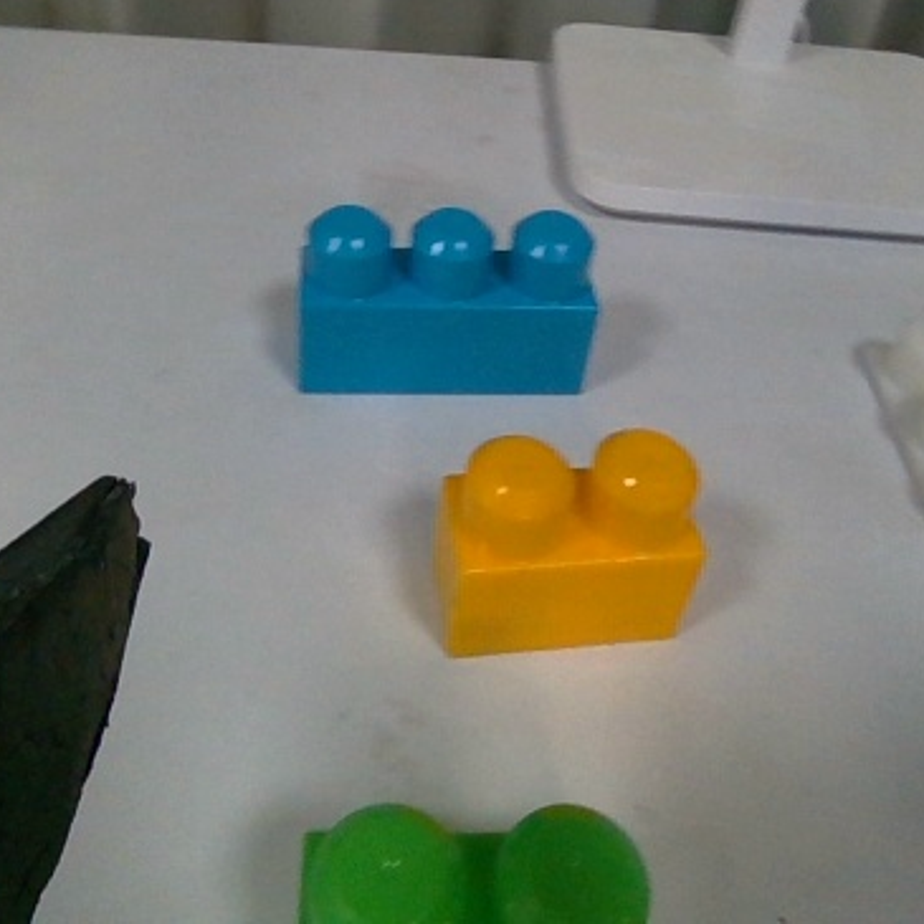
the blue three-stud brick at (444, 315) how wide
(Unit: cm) 6.3 cm.
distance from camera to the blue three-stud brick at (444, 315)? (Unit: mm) 320 mm.
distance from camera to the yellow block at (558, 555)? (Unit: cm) 24.6 cm.
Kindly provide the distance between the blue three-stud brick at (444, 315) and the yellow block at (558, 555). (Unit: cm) 10.0 cm.
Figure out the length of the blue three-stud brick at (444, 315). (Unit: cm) 9.4 cm.
